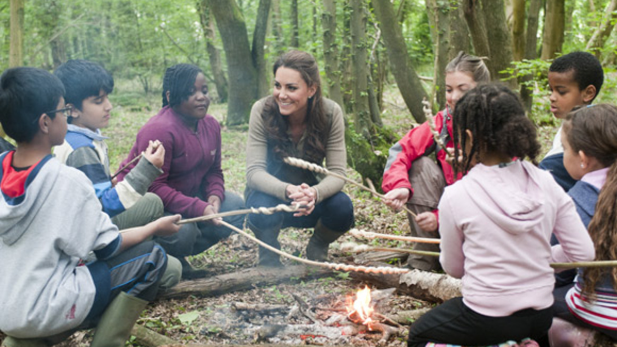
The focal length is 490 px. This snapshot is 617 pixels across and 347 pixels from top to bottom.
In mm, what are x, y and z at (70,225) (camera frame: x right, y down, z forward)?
(-1093, 239, 2236)

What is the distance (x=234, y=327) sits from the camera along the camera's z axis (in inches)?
122

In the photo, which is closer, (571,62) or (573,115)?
(573,115)

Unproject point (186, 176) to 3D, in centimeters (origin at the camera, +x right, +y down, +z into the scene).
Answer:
(-97, 2, 387)

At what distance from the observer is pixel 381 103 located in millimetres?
10039

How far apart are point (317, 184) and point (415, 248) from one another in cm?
90

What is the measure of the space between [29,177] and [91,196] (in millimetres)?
271

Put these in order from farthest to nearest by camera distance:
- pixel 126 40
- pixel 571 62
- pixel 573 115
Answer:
pixel 126 40, pixel 571 62, pixel 573 115

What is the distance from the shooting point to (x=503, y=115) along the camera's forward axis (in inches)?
80.8

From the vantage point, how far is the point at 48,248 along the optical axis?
2209mm

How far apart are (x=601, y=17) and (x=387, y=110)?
5080mm

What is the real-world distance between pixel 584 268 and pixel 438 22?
4.25m

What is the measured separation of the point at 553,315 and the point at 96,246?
2.33 m

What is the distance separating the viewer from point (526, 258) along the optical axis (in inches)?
79.9

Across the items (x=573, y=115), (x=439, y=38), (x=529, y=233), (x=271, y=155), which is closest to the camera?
(x=529, y=233)

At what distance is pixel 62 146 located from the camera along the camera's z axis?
2.93m

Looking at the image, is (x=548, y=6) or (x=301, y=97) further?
(x=548, y=6)

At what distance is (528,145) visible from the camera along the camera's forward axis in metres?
2.02

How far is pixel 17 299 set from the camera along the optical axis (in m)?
2.18

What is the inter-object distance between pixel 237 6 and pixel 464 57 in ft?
25.6

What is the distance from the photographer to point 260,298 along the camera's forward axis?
3586mm

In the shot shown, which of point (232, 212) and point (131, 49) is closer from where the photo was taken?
point (232, 212)

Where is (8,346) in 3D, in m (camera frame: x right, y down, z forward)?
(-1.43, 0.82, 2.32)
